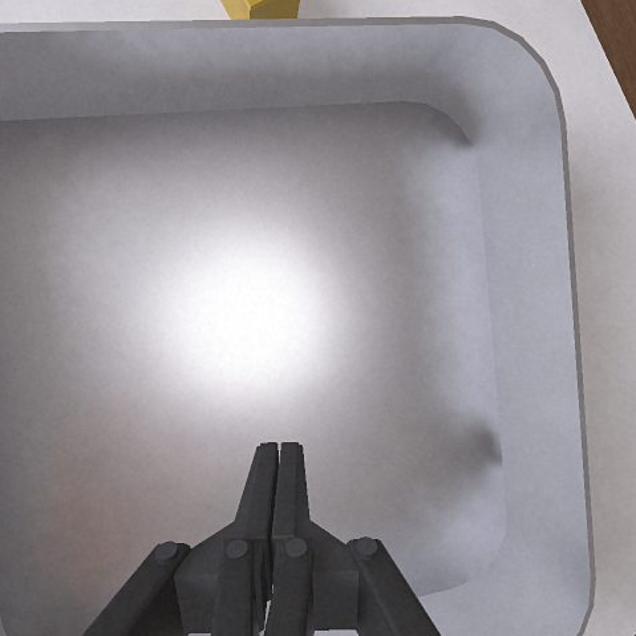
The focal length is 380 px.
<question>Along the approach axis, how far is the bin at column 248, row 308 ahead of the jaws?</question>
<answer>11.2 cm</answer>
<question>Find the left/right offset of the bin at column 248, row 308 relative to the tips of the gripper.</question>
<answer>left 2.5 cm</answer>
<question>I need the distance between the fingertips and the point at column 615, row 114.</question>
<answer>31.3 cm</answer>
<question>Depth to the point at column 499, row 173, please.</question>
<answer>22.0 cm</answer>
